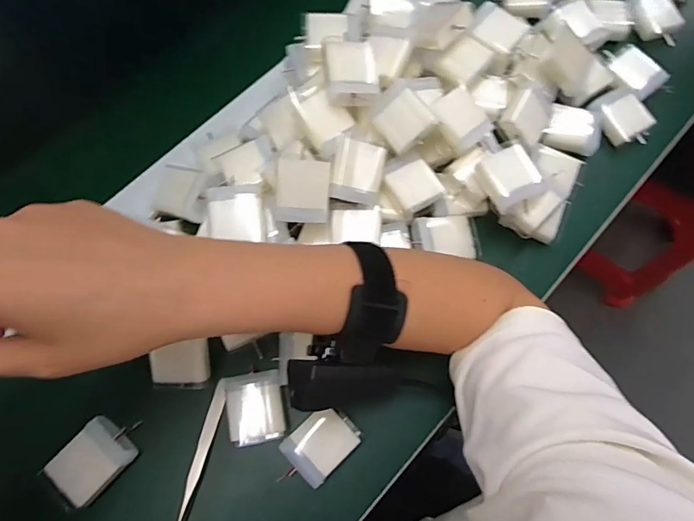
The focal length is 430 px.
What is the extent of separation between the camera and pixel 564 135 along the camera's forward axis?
393 mm

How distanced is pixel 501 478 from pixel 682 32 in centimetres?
52.1

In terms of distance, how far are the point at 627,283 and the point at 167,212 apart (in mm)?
1040

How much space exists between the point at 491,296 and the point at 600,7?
1.200 ft

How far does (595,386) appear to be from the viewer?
214 mm

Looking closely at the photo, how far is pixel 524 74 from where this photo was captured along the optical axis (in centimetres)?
39.3

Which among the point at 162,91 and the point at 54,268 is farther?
the point at 162,91

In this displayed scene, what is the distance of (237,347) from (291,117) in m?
0.187

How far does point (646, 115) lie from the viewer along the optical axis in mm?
397

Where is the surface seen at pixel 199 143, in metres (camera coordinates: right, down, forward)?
(-0.129, -0.102, 0.397)

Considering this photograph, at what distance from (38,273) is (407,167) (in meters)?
0.266

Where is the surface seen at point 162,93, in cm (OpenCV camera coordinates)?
(-26.8, -24.3, 66.3)

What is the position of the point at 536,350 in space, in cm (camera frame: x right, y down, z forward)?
(10.7, 5.1, 23.7)

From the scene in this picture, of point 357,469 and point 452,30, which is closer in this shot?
point 452,30

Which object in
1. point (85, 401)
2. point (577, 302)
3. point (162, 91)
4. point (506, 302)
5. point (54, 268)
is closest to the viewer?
point (54, 268)

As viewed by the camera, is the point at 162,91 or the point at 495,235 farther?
the point at 162,91

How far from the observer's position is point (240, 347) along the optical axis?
0.348 meters

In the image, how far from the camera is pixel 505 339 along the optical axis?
250 millimetres

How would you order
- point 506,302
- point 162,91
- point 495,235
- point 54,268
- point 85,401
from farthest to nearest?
point 162,91, point 495,235, point 85,401, point 506,302, point 54,268

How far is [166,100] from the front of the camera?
669mm

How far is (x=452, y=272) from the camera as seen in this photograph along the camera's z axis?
10.89 inches

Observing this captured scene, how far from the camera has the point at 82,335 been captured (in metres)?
0.193

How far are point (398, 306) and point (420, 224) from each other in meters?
0.132
